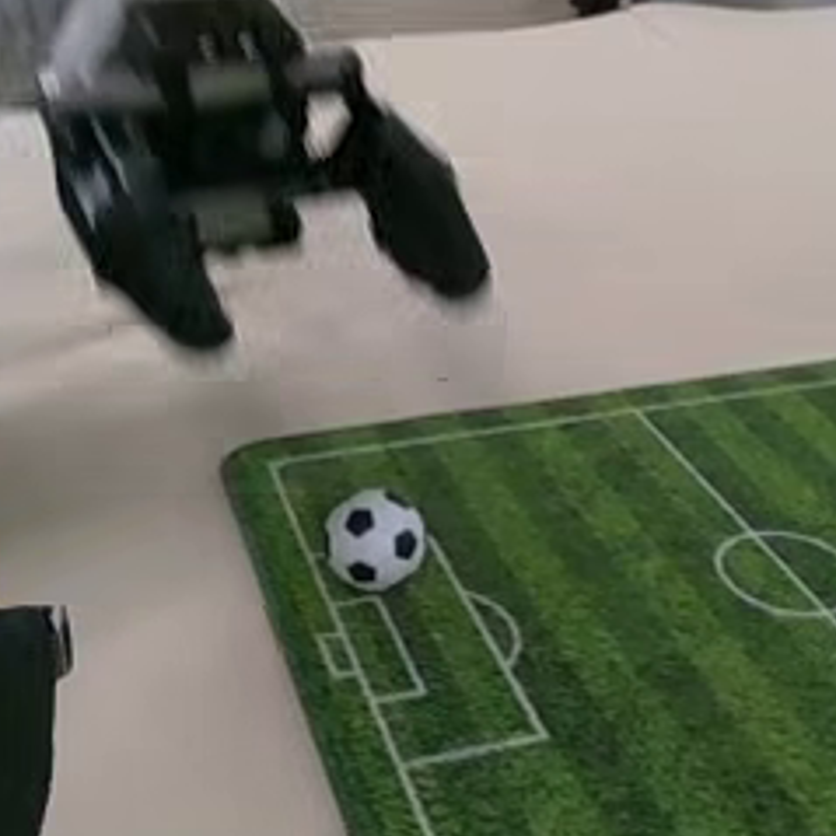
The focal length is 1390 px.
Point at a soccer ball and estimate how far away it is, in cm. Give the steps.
Pixel: (376, 533)
Endpoints: (376, 491), (376, 592)
Size in pixels = 592 − 491 = 101 px
Actual size ≈ 2.4 cm
Distance from the camera = focal length × actual size / size in pixels = 1390 × 2.4 / 101 = 33.0 cm
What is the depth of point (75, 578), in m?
0.316
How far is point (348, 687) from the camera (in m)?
0.282
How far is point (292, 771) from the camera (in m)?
0.262
